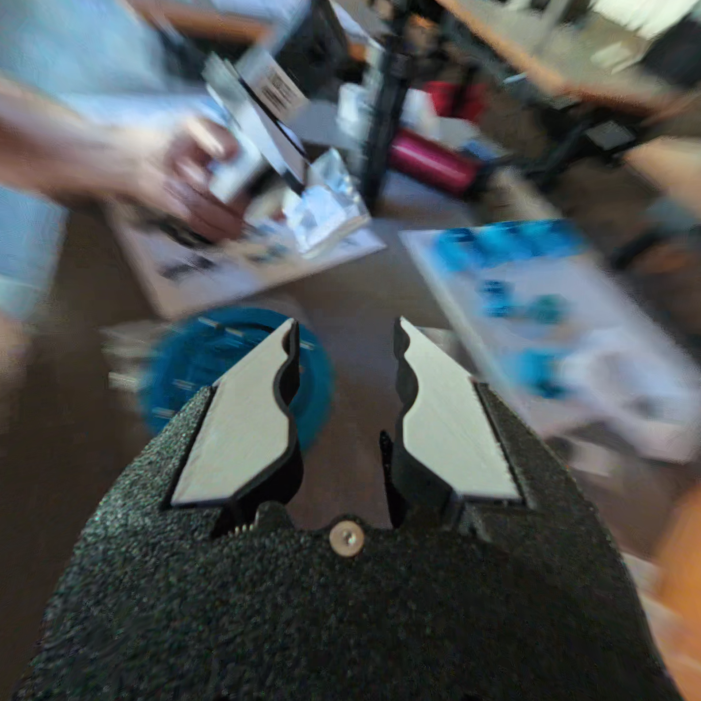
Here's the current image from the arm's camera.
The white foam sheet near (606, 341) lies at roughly 363 mm from the camera.
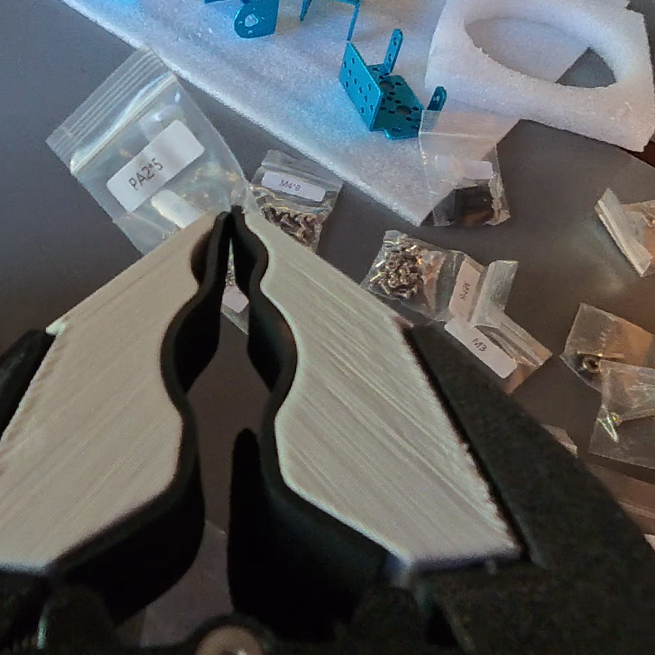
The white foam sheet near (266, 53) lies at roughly 329 mm from the camera.
